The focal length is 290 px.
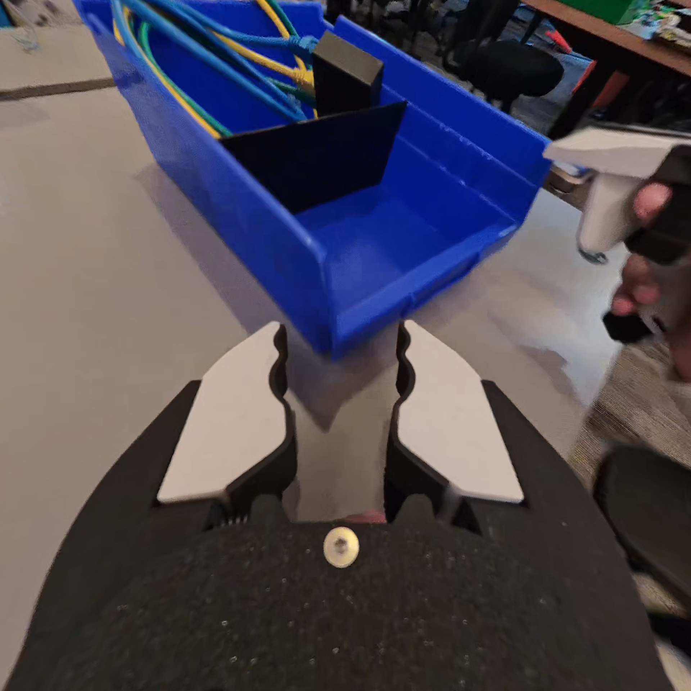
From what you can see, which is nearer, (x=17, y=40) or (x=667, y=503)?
(x=667, y=503)

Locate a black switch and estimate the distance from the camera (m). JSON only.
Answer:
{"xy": [344, 75], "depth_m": 0.225}

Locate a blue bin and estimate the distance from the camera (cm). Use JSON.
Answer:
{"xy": [239, 209], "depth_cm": 16.4}

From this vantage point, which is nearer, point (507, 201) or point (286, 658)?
point (286, 658)

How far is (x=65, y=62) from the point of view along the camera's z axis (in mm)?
345

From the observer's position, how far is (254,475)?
0.065 m

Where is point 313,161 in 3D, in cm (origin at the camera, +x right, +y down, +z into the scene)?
(-2.6, -15.0, 23.6)

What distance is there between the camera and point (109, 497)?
6.0cm

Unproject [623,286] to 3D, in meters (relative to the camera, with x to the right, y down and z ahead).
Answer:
(0.199, -0.042, 0.208)

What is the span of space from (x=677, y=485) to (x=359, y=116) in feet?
1.125

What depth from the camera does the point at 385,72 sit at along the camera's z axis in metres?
0.263

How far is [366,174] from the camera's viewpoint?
293 millimetres

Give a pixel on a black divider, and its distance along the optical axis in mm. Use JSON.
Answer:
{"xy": [317, 157], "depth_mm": 237}

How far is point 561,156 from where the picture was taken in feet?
0.557

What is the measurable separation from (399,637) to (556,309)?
1.011 feet

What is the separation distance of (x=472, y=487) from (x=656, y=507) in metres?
0.212

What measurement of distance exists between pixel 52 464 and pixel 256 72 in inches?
12.40

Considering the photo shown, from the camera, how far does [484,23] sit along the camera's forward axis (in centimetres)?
127.6

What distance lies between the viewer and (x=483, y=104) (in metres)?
0.222
